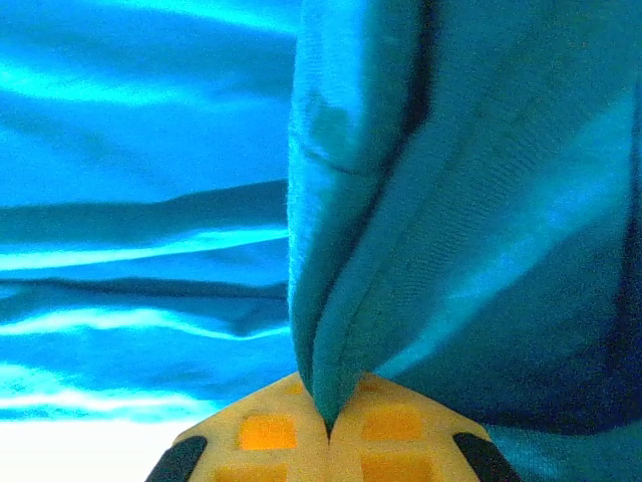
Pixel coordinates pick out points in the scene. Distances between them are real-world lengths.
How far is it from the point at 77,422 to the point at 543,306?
0.863 feet

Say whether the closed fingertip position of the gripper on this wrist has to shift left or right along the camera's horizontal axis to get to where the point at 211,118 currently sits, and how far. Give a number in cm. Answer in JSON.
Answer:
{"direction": "left", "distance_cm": 4.3}

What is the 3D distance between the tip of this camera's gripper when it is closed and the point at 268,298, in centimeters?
9.1

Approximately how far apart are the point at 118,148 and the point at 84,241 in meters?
0.046

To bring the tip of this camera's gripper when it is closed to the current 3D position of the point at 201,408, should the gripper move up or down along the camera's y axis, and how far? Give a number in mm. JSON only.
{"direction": "down", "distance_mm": 58}

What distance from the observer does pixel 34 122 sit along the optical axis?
0.147 metres

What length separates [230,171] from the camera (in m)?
0.153

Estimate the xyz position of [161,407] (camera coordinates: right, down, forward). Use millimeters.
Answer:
(-93, 94, 221)

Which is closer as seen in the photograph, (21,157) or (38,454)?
(21,157)

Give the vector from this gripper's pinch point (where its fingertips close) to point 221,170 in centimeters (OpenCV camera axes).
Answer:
(-4.1, -6.3, 6.0)

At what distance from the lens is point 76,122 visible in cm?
14.7

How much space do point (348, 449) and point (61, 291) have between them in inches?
7.14

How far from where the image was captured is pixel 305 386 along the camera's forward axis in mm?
78

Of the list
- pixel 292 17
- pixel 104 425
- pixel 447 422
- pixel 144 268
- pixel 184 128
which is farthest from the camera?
pixel 104 425

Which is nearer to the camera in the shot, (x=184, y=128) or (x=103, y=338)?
(x=184, y=128)

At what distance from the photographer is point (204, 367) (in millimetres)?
202

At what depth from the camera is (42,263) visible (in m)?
0.173

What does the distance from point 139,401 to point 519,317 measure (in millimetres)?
201

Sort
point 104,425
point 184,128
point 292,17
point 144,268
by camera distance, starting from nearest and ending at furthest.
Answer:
point 292,17 → point 184,128 → point 144,268 → point 104,425

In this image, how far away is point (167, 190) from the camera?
0.521ft

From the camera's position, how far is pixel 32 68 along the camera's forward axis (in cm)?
13.6

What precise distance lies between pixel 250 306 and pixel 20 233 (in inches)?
4.12

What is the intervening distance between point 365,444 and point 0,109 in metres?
0.171

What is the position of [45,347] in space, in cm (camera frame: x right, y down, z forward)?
(-14.5, 5.6, 20.2)

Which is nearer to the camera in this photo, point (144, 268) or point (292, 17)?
point (292, 17)

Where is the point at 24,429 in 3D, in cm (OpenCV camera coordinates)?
(-18.8, 11.8, 24.3)

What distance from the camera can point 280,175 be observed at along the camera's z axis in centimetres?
15.2
